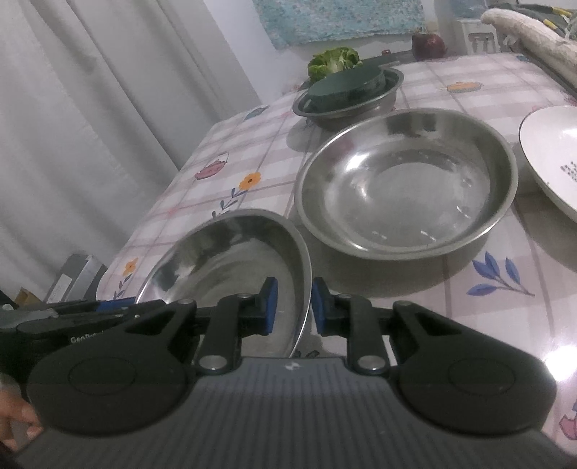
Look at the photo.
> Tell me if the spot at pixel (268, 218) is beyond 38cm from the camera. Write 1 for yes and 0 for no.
0
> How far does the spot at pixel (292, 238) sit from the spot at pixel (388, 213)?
Around 10cm.
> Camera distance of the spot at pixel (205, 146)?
Looks like 58cm.
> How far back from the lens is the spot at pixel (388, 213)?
Its depth is about 22cm.
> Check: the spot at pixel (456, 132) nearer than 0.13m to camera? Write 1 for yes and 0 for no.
0
